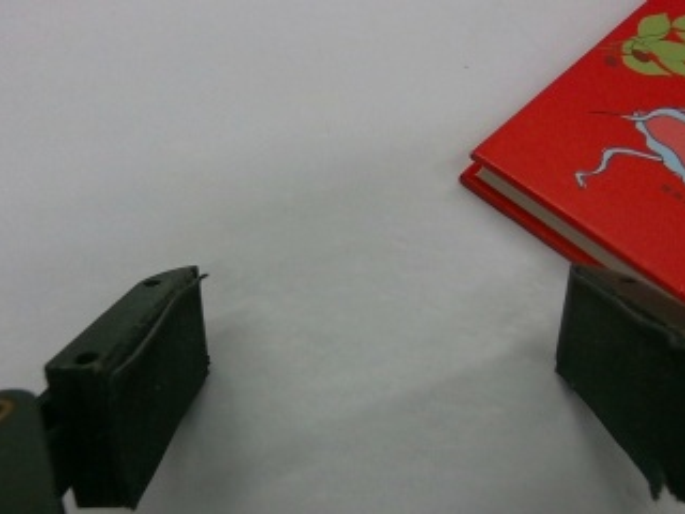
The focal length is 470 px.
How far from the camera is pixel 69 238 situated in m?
0.118

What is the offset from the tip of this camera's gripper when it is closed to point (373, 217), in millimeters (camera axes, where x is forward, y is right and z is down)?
(7, -3, -18)

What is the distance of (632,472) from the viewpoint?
0.090m

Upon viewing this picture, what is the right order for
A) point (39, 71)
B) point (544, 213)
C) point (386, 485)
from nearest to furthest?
point (386, 485)
point (544, 213)
point (39, 71)

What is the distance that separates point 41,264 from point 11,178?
3.1cm

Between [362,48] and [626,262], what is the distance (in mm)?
103

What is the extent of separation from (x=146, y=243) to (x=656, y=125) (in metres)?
0.135

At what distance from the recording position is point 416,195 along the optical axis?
124mm

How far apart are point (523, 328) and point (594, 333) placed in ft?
0.094

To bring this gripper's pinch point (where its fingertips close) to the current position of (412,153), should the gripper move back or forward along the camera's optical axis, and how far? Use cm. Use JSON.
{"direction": "forward", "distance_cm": 1.8}

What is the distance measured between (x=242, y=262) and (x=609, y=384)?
8.1 centimetres

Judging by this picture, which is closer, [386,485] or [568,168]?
[386,485]

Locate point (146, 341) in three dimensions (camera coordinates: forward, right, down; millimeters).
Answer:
(68, -28, 12)

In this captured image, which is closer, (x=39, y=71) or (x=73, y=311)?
(x=73, y=311)

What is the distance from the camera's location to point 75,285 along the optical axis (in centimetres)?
11.1

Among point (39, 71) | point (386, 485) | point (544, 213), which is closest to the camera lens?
point (386, 485)

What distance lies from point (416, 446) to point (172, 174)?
9.3 cm

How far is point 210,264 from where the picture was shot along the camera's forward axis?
114 millimetres

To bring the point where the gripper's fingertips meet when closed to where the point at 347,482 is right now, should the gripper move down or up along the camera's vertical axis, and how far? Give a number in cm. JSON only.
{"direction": "down", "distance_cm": 3.7}

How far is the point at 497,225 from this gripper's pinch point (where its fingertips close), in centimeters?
3.4

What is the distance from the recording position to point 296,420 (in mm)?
96

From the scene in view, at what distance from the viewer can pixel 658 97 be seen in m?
0.125

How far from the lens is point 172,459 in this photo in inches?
3.65

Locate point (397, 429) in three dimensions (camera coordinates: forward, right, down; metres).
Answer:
(0.095, 0.011, 0.035)

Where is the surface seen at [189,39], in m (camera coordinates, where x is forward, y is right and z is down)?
(0.155, -0.051, -0.073)

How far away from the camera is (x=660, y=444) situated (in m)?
0.064

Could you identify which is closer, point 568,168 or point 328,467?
point 328,467
